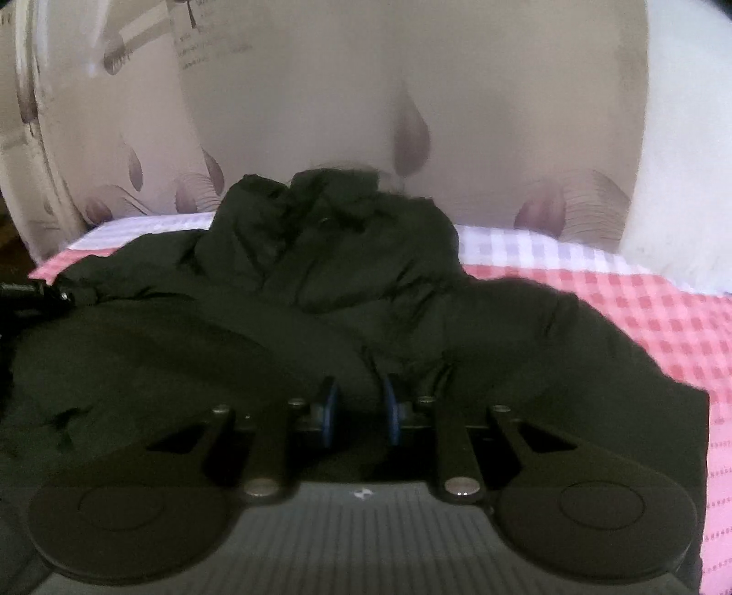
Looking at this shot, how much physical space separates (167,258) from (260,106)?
188 millimetres

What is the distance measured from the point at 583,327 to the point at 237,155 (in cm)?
38.4

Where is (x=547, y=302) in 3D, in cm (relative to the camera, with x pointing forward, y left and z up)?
(19.5, -11.4, 0.6)

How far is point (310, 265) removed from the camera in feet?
0.770

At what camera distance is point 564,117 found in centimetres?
21.3

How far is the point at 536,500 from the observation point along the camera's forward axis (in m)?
0.049

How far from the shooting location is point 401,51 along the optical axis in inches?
8.75

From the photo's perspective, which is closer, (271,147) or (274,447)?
(274,447)

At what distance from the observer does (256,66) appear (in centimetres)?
26.9

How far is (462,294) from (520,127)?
0.522 ft

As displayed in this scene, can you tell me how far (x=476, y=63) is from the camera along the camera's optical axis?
0.671 feet

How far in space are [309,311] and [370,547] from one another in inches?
6.76

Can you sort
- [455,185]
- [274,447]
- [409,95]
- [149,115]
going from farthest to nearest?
1. [149,115]
2. [455,185]
3. [409,95]
4. [274,447]

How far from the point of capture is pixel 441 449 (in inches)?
2.78

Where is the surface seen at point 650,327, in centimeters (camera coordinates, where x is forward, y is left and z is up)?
(21.0, -23.4, -1.3)

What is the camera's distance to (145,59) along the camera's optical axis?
31.1cm

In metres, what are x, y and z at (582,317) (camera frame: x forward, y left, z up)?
(0.182, -0.134, -0.003)

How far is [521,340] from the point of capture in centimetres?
17.4

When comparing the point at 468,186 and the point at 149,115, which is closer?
the point at 468,186

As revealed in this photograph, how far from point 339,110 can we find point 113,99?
17.10 inches

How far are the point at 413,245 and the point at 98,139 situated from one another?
0.615 meters

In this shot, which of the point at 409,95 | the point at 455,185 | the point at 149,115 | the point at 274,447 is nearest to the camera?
the point at 274,447

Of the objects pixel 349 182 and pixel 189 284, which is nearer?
pixel 189 284
